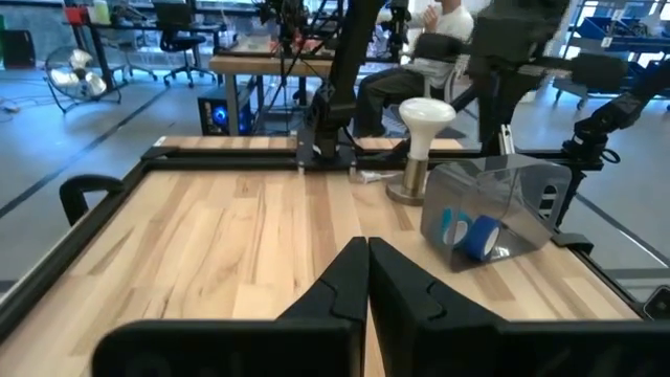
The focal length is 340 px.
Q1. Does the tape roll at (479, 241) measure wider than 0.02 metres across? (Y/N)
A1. Y

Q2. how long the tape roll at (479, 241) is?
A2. 0.06 metres

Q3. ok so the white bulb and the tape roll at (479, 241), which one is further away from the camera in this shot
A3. the white bulb

